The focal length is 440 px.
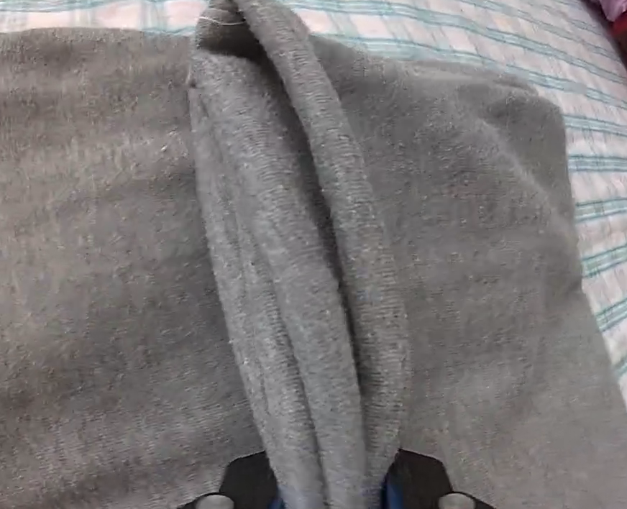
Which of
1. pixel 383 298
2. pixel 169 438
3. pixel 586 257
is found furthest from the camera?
pixel 586 257

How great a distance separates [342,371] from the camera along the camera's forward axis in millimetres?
86

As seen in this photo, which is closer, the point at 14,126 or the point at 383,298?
the point at 383,298

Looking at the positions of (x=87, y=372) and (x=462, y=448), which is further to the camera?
(x=462, y=448)

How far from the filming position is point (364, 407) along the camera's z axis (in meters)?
0.090

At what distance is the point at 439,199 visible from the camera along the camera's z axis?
142 millimetres

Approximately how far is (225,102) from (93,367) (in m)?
0.077

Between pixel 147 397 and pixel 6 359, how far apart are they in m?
0.042

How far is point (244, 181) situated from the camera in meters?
0.097

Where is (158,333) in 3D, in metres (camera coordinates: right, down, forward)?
(-0.044, 0.021, 0.119)

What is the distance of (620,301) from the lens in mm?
238

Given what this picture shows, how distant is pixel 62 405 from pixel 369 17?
233mm

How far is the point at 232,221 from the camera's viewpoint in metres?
0.106

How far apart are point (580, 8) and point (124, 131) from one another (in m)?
0.515

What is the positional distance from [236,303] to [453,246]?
3.07 inches

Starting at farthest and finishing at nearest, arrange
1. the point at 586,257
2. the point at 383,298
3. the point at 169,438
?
the point at 586,257 → the point at 169,438 → the point at 383,298

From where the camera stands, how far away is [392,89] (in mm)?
134

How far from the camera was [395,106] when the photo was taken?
0.443 ft

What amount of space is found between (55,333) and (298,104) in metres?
0.086

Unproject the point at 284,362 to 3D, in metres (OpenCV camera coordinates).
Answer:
(-0.006, 0.022, 0.090)

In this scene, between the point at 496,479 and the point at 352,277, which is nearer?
the point at 352,277

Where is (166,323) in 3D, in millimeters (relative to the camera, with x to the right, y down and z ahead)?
(-42, 19, 120)

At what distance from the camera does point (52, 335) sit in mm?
103
